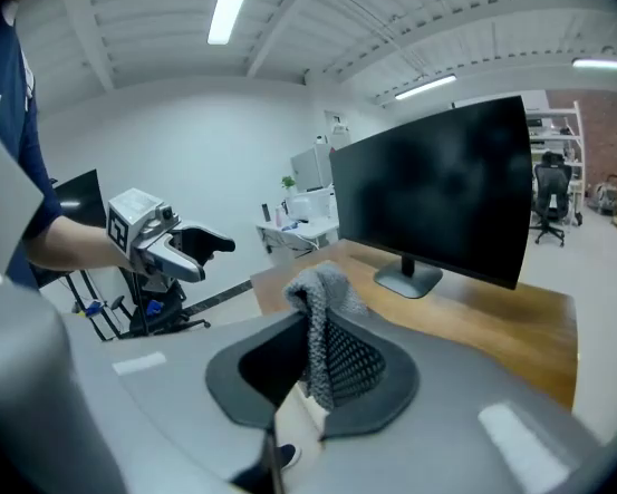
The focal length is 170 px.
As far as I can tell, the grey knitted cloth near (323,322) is 0.10 m from the camera.
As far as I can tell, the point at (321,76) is 1.87 m from the camera.
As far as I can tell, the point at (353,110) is 2.31 m from the camera.
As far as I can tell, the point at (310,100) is 2.00 m from the camera.
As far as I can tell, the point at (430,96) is 2.32 m from the camera.
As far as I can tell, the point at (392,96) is 2.55 m from the camera.
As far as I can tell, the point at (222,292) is 1.90 m from the camera.
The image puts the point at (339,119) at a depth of 2.19 m.
